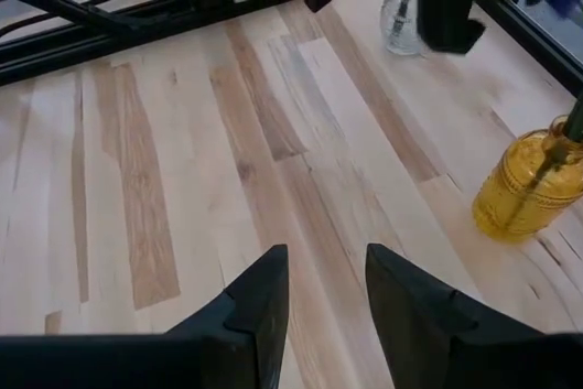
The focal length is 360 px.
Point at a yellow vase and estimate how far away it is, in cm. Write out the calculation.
Position in the image: (544, 172)
Edges: (509, 147), (562, 210)
Apparent span = sqrt((562 - 509)**2 + (210 - 147)**2) = 82 px
Physical span ~ 6.0 cm
Distance = focal length * physical span / apparent span = 360 * 6.0 / 82 = 26.3 cm
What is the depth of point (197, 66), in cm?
51.1
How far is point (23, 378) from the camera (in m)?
0.036
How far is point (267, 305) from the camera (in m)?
0.070
